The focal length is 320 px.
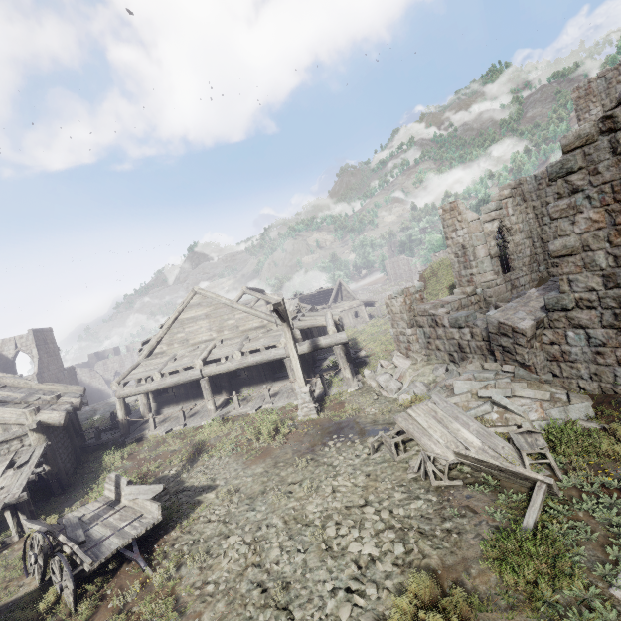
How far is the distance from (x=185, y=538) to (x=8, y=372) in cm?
3550

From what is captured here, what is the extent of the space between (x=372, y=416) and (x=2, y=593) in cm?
1020

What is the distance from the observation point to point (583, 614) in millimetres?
3941

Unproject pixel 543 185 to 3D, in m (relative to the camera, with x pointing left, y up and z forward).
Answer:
(-12.31, 6.57, 16.89)

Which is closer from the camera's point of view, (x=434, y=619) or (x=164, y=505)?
(x=434, y=619)

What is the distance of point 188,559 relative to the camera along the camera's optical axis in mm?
6486

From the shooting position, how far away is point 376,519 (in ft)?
21.0

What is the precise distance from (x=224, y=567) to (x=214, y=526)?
146cm

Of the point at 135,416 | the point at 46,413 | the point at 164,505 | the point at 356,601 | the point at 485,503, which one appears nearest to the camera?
the point at 356,601

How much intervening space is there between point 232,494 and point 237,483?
65 centimetres

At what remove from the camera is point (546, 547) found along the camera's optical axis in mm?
4826

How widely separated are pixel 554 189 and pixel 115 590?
895 inches

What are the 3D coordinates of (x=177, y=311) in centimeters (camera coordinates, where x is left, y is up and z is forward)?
(733, -10, 1743)

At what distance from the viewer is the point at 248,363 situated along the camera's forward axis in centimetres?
1495

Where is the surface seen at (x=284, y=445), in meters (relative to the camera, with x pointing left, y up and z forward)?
(0.88, -4.59, 10.71)

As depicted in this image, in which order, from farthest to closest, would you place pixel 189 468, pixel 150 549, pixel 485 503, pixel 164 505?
pixel 189 468
pixel 164 505
pixel 150 549
pixel 485 503

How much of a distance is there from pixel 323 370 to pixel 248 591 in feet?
40.4

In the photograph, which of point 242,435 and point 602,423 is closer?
point 602,423

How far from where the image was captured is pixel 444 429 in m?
7.92

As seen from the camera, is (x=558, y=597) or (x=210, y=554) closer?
(x=558, y=597)

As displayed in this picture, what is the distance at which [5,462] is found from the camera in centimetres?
1089

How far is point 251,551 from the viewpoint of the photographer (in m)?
6.32

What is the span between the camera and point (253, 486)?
875cm
